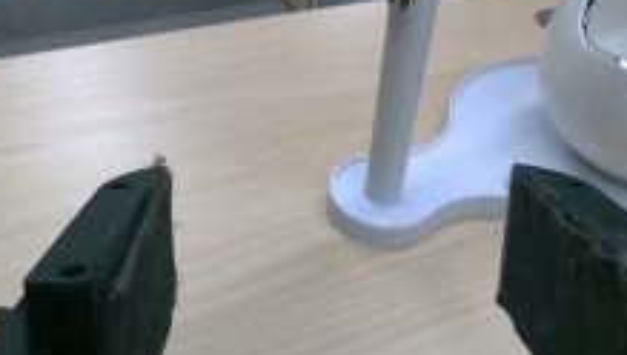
> How far does the camera sit from the spot at (187, 138)?
37.8 centimetres
> Depth to the spot at (450, 261), please.
31.8 centimetres
> Next, the distance between the spot at (324, 181) and the spot at (559, 15).
15.7 centimetres
> Straight-line distance, the spot at (450, 261) to the spot at (476, 161)?
6.9 centimetres
> I want to know how far the spot at (608, 187) is from the camera.
34.8 centimetres
> depth from camera for the spot at (324, 181)
35.8 centimetres
> What is the distance between the camera and the spot at (476, 161)?
35.8 centimetres
